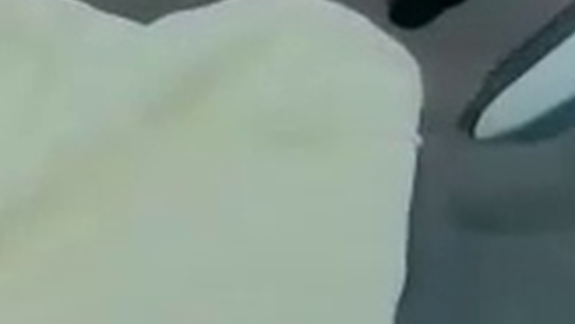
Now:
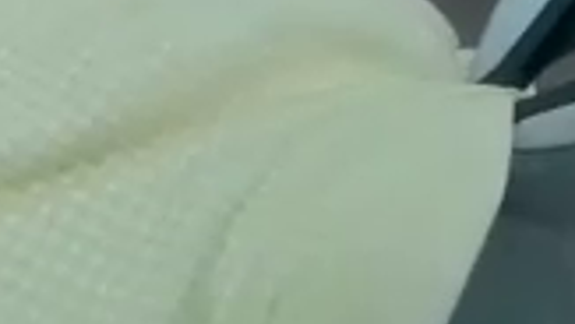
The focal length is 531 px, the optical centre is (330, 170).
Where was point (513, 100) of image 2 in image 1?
moved
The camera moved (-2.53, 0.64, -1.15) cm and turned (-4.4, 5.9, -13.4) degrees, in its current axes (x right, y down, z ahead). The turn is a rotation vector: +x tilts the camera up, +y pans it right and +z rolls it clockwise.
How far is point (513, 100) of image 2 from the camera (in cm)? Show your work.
Match in image 1: it moved, so can't triangulate
Depth by eye ≈ 18.1 cm
